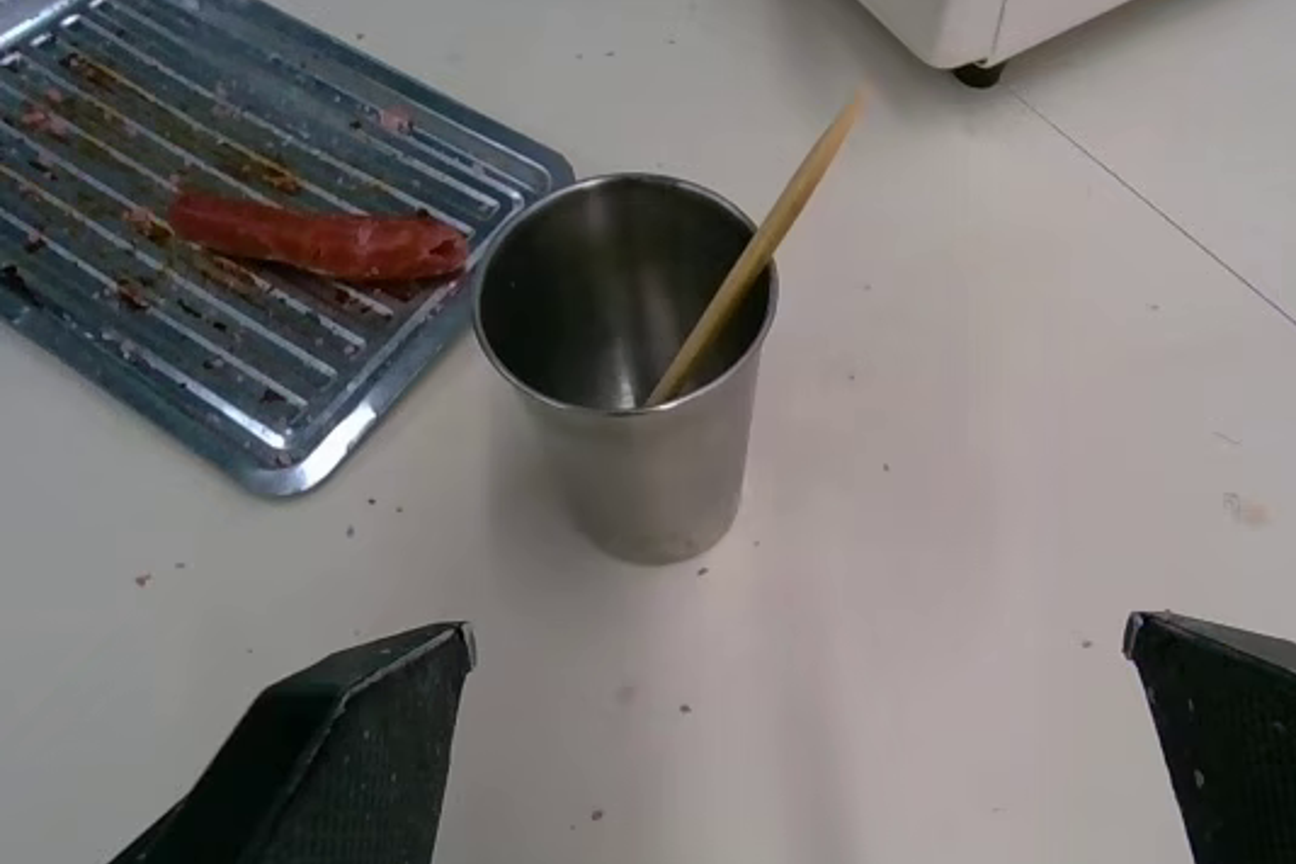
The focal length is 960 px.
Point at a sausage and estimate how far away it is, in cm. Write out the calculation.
Pixel: (384, 248)
Opposite edges: (171, 225), (466, 256)
Span in pixels = sqrt((466 - 171)^2 + (256 - 225)^2) = 297 px
Real span ≈ 9.6 cm
Distance = focal length * real span / span in pixels = 960 * 9.6 / 297 = 31.0 cm
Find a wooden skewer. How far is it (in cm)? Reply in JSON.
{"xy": [828, 146], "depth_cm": 23.6}
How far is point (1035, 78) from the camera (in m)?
0.380
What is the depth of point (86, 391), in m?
0.296
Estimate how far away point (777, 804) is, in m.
0.248
